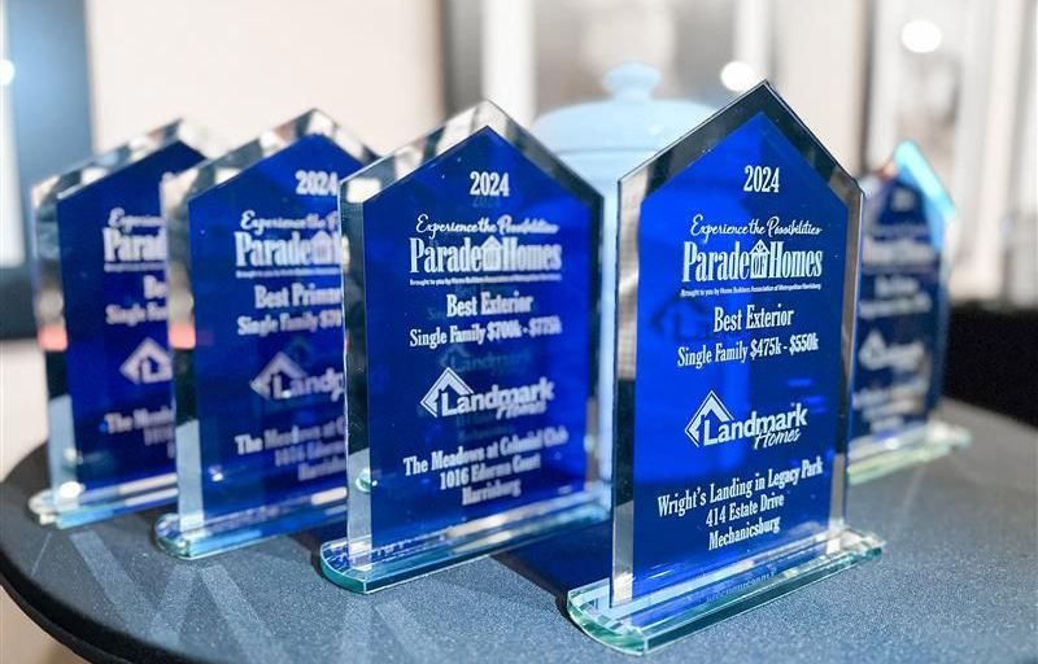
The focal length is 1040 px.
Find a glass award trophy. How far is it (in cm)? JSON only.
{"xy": [728, 379], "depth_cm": 37.8}
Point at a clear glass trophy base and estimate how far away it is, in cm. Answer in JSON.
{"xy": [715, 593], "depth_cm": 36.6}
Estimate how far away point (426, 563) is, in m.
0.391
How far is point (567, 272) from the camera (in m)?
0.449
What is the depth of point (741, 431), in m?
0.384
